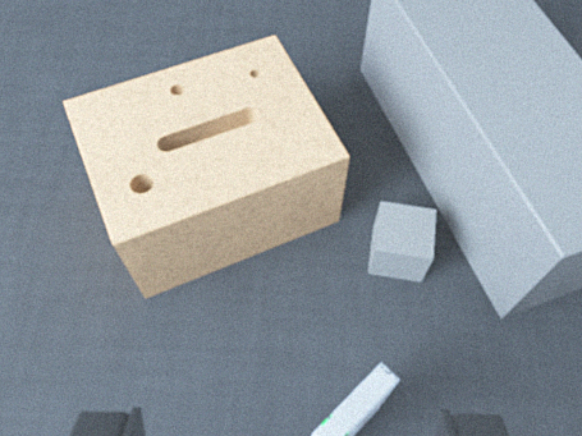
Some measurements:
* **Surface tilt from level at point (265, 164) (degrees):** 0°
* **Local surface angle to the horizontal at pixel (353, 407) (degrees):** 1°
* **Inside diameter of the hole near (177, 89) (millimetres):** 6 mm
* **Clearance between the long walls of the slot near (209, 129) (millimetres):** 9 mm
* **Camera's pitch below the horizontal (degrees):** 61°
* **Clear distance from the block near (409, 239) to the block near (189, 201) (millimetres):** 17 mm
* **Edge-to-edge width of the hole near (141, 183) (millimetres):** 9 mm
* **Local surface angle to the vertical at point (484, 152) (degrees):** 1°
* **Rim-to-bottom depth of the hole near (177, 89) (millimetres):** 6 mm
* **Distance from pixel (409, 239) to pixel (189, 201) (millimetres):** 94 mm
